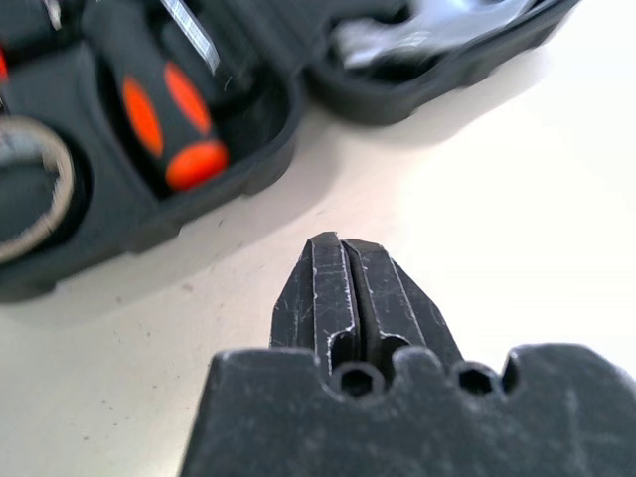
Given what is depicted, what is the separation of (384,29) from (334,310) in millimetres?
138

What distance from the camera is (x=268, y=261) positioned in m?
0.145

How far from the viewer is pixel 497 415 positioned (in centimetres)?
4.4

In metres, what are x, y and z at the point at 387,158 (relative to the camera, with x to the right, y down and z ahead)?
(0.030, -0.032, 0.163)

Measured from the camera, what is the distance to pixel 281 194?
15.5 centimetres

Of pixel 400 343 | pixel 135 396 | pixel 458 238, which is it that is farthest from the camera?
pixel 458 238

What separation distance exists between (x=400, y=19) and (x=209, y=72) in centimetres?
8.2

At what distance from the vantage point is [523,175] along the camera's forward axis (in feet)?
0.538

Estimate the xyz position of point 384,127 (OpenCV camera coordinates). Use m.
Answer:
(0.030, -0.046, 0.168)

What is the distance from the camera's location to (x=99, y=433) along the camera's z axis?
0.122m

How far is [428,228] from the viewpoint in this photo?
15.3 cm

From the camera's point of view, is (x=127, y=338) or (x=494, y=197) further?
(x=494, y=197)

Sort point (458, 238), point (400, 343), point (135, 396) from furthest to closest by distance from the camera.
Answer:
point (458, 238)
point (135, 396)
point (400, 343)

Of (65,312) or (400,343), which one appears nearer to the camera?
(400,343)

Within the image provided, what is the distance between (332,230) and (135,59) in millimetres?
97

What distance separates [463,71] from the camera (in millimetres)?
155

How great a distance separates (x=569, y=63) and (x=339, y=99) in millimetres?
119

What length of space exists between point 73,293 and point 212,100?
86mm

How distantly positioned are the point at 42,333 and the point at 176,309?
0.045 metres

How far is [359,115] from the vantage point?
16.1cm

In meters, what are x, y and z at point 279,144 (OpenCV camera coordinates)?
(-0.011, -0.030, 0.129)

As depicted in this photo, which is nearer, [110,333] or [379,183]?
[110,333]

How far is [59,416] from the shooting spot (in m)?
0.123
